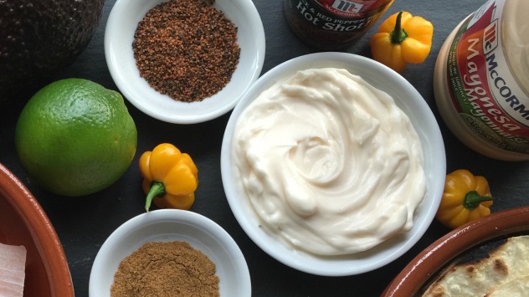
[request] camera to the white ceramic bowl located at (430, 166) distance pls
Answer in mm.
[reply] Roughly 436 millimetres.
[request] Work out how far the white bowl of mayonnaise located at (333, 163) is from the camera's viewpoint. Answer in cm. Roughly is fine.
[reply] 43 centimetres.
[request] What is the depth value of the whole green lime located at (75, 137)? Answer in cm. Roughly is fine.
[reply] It's 40 centimetres away.
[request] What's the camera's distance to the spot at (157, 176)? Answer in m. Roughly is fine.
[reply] About 0.44 metres.
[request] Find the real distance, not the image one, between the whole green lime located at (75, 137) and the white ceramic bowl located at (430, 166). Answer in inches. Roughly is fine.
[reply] Approximately 7 inches.
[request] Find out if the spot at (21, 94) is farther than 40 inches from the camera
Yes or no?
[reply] no
